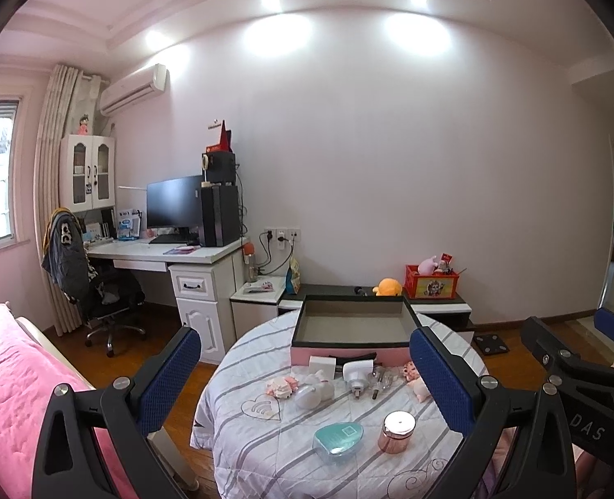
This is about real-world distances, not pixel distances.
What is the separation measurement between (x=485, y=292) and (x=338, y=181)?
1408 millimetres

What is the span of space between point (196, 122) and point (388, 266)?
1783mm

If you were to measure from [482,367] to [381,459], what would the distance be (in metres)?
0.31

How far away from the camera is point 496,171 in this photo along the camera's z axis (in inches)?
55.06

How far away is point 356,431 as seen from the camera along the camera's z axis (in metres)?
0.27

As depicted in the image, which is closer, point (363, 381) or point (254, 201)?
point (363, 381)

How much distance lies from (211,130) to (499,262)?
7.368ft

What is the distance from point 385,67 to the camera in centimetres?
137.9

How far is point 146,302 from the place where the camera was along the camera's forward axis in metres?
2.10

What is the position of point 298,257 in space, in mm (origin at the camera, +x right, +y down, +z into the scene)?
(-59, 55, 1740)

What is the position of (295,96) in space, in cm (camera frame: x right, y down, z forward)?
(-7.2, -105.7, 150.9)

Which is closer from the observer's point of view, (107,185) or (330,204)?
(330,204)

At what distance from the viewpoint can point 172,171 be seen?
1.75 meters

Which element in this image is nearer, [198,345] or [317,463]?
[198,345]

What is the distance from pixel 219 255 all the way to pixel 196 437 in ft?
3.33

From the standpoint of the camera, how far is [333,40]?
1.38 meters

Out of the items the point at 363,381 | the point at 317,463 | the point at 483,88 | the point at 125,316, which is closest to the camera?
the point at 317,463

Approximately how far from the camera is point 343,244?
65.99 inches

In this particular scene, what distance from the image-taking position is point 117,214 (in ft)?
6.27

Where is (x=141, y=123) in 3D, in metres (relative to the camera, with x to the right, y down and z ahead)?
(-1.483, -1.158, 1.711)

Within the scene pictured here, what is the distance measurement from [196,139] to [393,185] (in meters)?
1.47

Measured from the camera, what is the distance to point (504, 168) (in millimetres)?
1379

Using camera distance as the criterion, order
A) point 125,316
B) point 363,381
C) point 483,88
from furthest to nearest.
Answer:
point 125,316 > point 483,88 > point 363,381
